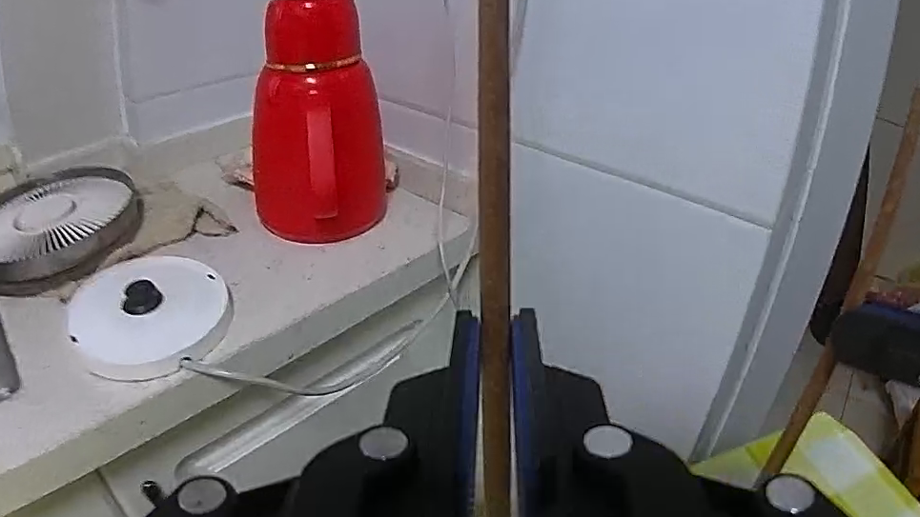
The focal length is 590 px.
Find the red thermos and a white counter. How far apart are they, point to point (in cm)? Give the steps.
Red thermos: pixel (318, 122), depth ≈ 49.8 cm
White counter: pixel (309, 293), depth ≈ 49.2 cm
Gap in the image plane ≈ 15.0 cm
Depth gap = 49.8 - 49.2 = 0.6 cm
Straight-line distance = √(gap in the image plane² + depth gap²) = √(15.0² + 0.6²) = 15.0 cm
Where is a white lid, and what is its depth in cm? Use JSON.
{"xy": [149, 312], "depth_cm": 40.7}
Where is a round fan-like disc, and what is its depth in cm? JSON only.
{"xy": [51, 222], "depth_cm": 47.2}
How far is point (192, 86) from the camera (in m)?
0.70
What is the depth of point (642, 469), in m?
0.07
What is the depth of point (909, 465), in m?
0.97
